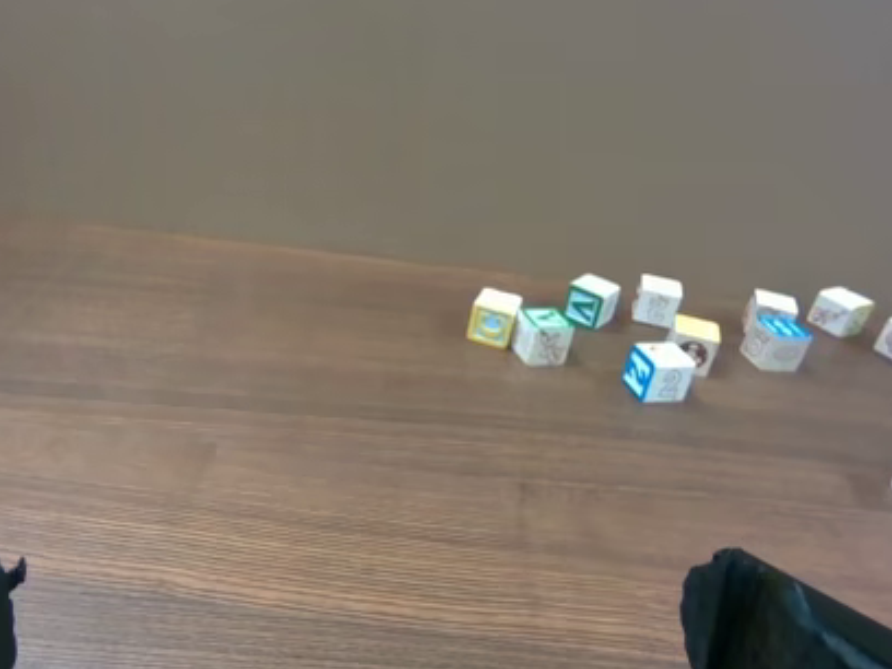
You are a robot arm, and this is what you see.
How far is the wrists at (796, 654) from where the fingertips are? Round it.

~2 inches

